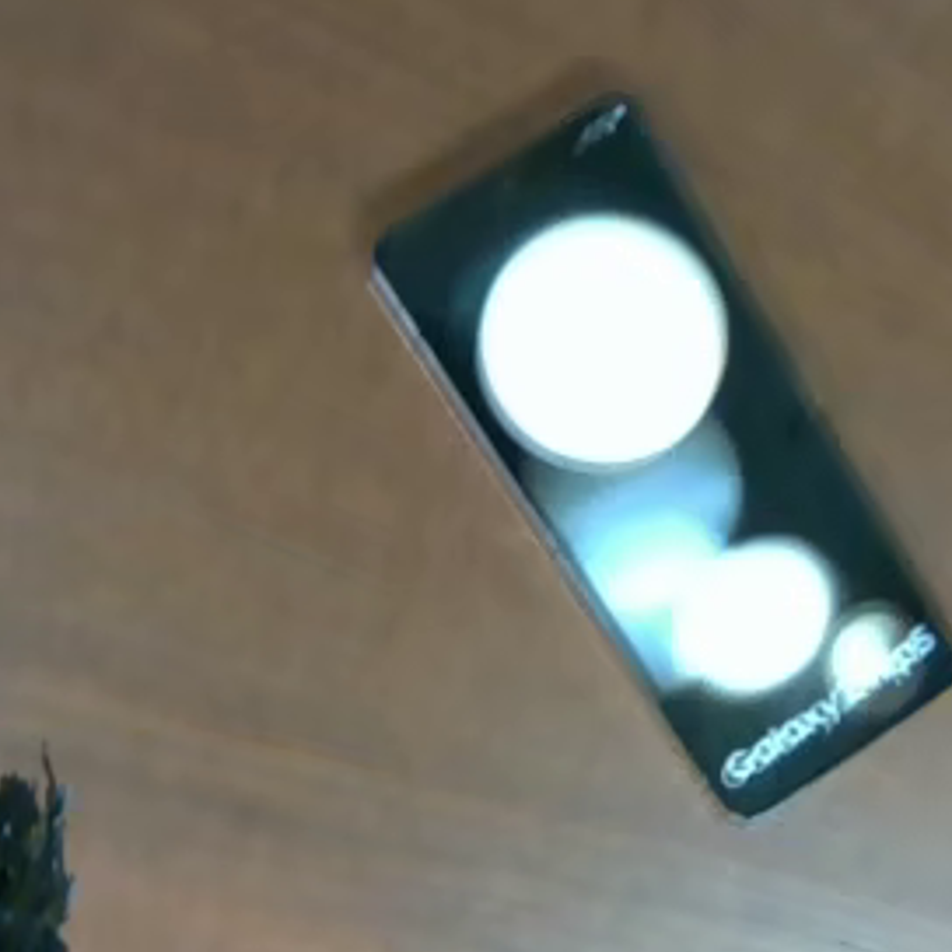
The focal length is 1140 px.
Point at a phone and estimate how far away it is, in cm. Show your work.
Location: (558, 281)
Edges: (490, 168), (851, 751)
Size in pixels = √((851 - 490)² + (751 - 168)²) = 686 px
Real size ≈ 16.5 cm
Distance from the camera = focal length · real size / size in pixels = 1140 · 16.5 / 686 = 27.4 cm
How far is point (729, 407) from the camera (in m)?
0.271
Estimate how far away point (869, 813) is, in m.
0.290
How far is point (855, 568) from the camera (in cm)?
27.8
